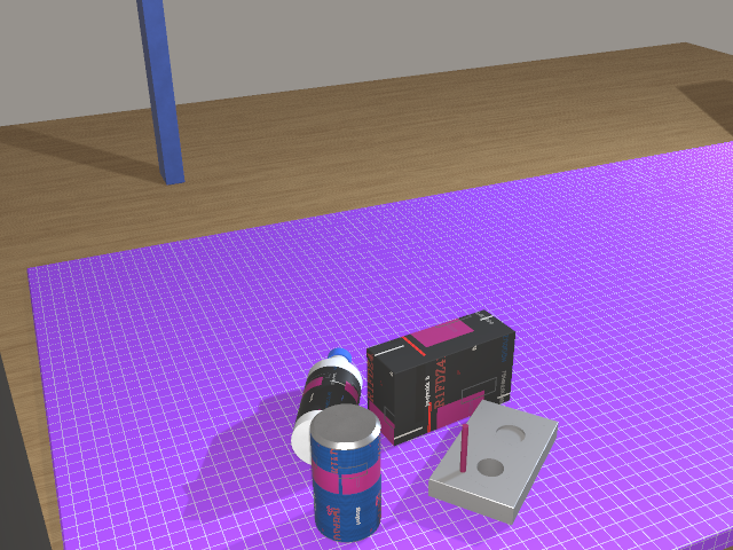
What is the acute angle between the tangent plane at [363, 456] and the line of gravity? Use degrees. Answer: 0
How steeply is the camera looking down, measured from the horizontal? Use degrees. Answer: 28
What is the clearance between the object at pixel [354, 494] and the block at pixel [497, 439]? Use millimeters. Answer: 56
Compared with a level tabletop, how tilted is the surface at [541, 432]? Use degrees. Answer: 0
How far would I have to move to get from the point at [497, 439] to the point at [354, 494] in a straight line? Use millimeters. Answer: 203
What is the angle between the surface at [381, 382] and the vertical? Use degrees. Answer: 0
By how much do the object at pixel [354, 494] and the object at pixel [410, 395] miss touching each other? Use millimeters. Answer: 89
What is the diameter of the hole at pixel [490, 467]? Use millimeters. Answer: 28
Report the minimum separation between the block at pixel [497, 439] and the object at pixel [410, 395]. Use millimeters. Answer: 4
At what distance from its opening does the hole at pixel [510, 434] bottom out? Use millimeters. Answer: 3
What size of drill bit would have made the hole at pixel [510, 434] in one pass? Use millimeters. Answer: 32
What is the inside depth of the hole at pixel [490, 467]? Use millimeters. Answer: 21
